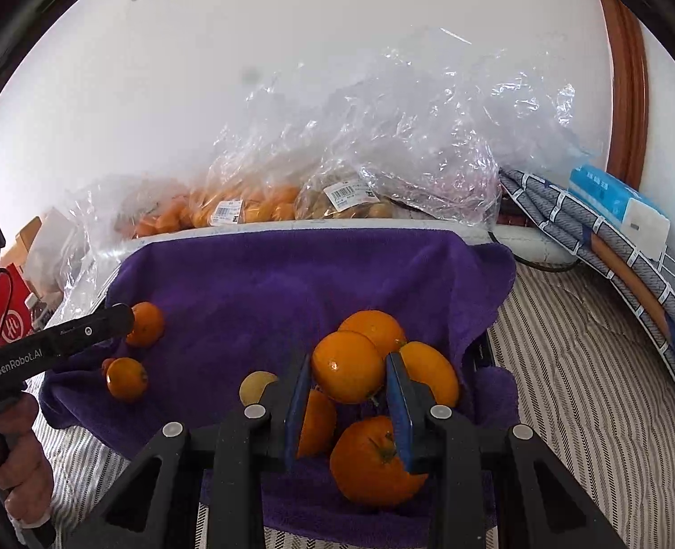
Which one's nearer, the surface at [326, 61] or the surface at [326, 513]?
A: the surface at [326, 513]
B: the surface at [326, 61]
A
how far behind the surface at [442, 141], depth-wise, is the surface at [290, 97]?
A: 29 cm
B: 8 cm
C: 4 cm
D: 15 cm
B
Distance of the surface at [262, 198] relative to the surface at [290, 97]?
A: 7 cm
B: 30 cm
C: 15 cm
C
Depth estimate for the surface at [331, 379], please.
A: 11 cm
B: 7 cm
A
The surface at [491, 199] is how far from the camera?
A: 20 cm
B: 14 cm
A
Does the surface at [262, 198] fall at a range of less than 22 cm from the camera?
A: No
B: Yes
A
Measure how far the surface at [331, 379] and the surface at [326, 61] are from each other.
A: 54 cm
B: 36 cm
B
